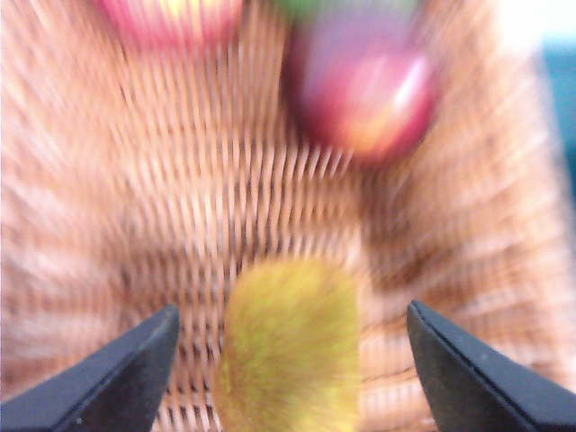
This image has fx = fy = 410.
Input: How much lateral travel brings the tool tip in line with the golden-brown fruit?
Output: About 0.1 inches to the left, I think.
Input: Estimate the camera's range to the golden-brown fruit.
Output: Maybe 5.3 inches.
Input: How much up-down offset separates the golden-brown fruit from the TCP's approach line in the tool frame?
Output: Shift 0.7 inches down to line up.
